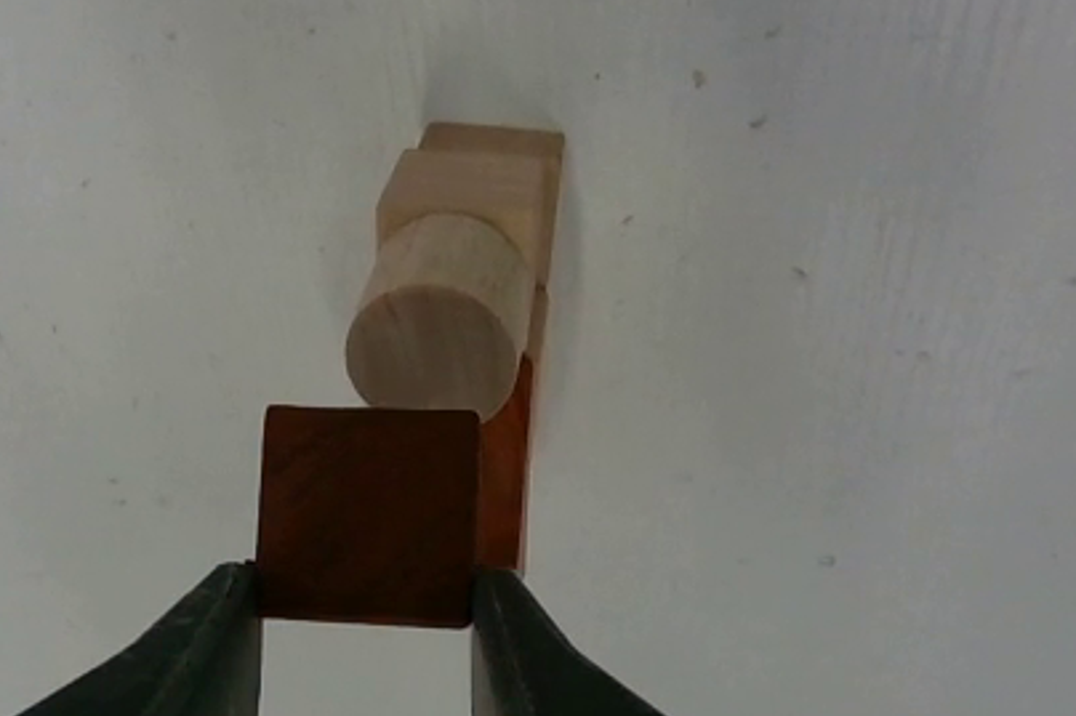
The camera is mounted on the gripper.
Q1. Which half of the photo should I crop off to keep the reddish-brown cube @ (371, 491), right or left?
A1. right

Q2. If y coordinates were measured upward from the bottom edge of the photo, which of the pale cylinder @ (446, 302) or the reddish-brown cube @ (371, 491) would have the larger y?
A2. the pale cylinder

